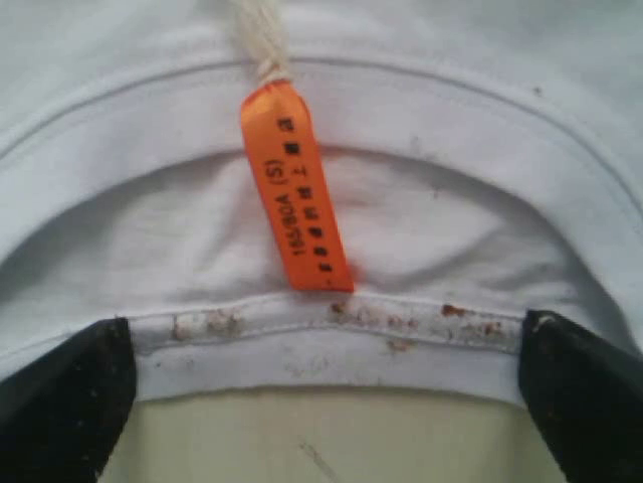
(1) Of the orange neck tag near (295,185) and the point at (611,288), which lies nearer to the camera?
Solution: I'd say the orange neck tag near (295,185).
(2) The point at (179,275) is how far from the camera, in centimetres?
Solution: Looks like 11.5 centimetres.
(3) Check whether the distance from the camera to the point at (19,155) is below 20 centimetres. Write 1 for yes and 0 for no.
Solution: 1
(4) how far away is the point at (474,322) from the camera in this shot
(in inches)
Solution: 4.7 inches, roughly.
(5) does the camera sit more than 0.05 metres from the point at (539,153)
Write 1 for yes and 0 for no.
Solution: 1
